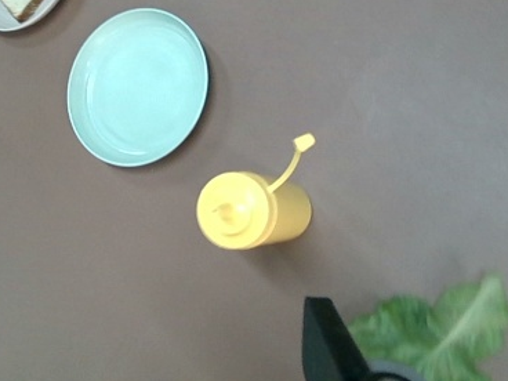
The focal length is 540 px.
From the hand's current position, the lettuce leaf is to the right.
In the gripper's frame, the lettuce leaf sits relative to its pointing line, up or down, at 7.0 in down.
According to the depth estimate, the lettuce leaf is 18.7 in from the camera.
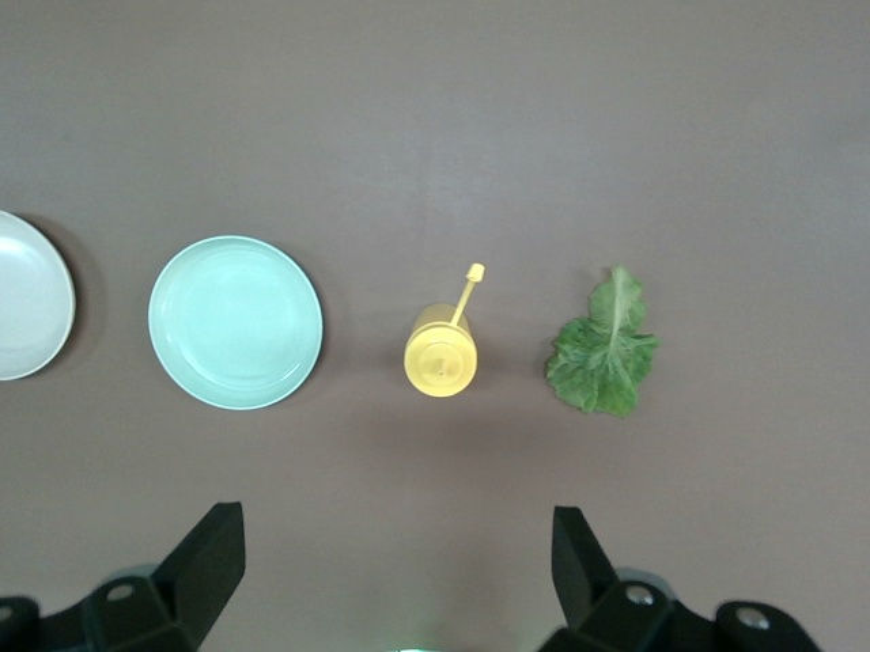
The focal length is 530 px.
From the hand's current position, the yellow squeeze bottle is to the right.
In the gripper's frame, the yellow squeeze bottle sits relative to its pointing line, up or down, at 0.4 in up.
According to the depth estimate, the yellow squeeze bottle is 17.3 in from the camera.
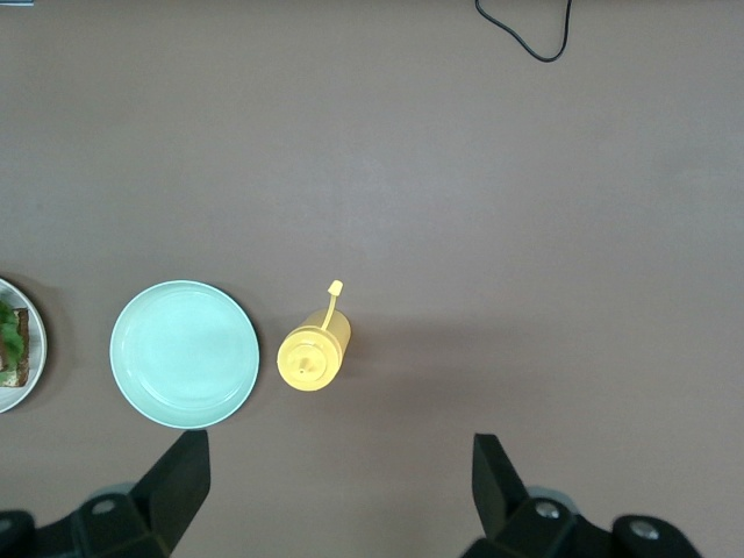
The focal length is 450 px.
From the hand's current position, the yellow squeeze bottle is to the left.
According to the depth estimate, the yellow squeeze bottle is 17.2 in from the camera.
